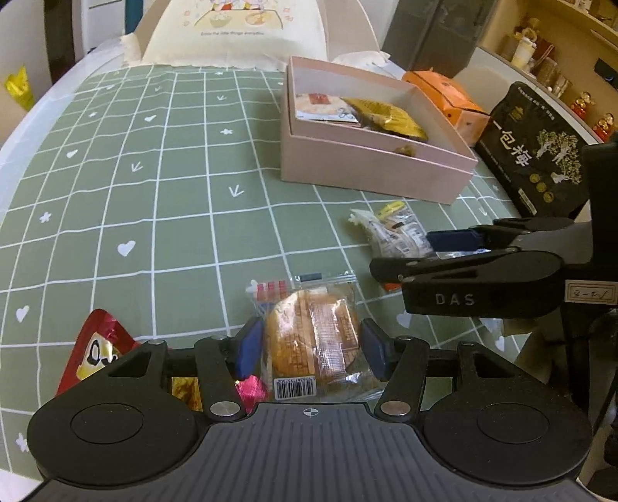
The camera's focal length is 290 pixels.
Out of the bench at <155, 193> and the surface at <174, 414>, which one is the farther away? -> The bench at <155, 193>
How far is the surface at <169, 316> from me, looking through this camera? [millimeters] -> Roughly 167 millimeters
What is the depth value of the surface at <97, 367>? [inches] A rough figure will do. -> Roughly 5 inches
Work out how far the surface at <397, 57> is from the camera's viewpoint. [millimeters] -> Roughly 1599 millimeters
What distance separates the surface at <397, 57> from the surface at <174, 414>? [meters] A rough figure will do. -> Roughly 2.19 meters
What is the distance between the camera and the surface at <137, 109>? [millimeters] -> Roughly 296 millimeters
